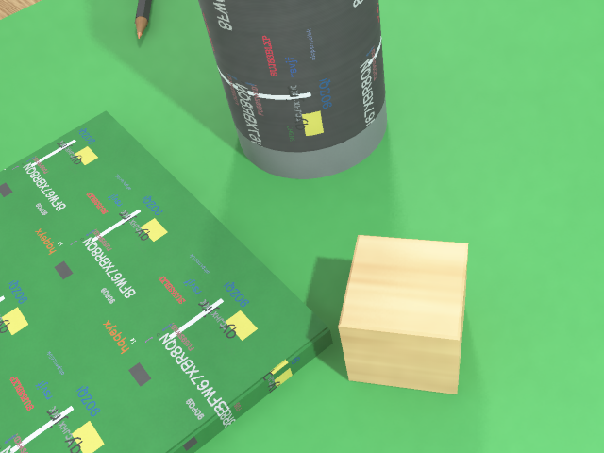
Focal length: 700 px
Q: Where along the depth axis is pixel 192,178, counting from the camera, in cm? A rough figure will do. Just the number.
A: 29
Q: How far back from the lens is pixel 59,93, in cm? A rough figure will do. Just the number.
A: 34
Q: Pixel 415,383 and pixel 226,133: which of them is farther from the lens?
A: pixel 226,133
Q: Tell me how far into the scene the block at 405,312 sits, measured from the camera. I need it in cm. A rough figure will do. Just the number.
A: 19
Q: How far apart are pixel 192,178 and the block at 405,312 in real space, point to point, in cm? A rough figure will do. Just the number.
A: 13
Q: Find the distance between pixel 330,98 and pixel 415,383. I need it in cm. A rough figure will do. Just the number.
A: 10
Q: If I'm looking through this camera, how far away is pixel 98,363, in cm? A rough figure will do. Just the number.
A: 23
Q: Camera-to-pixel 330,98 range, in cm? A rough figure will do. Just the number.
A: 25
